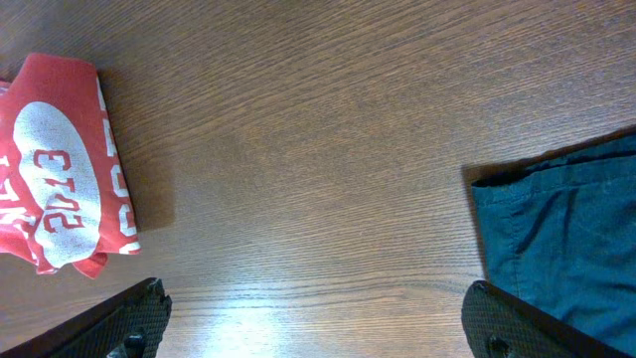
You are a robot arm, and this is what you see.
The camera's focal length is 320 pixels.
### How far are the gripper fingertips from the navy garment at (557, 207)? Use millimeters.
My estimate: 184 millimetres.

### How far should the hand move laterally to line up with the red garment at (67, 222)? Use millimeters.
That's 222 millimetres to the left.

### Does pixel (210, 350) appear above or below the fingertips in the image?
Pixel (210, 350) appears below the fingertips in the image.

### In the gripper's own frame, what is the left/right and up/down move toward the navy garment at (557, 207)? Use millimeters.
The gripper should go 150 millimetres to the right and 28 millimetres down.

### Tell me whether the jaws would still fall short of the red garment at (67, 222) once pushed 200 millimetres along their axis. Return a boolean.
false

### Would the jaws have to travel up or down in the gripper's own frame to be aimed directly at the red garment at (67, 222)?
To aim directly at the red garment at (67, 222), the end effector must shift, in its own frame, down.

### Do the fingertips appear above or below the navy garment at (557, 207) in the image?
The fingertips appear below the navy garment at (557, 207) in the image.

